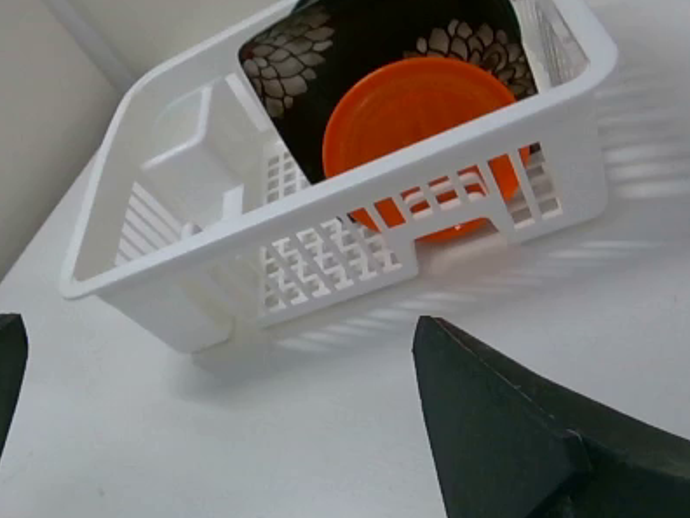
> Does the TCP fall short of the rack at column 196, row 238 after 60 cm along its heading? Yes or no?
No
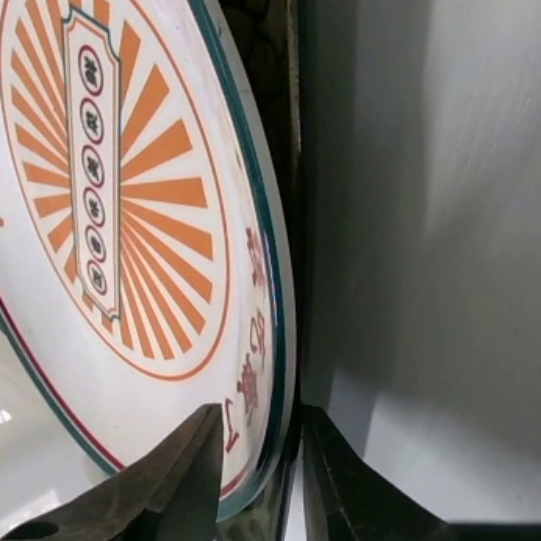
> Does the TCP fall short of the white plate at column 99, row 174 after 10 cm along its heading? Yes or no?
No
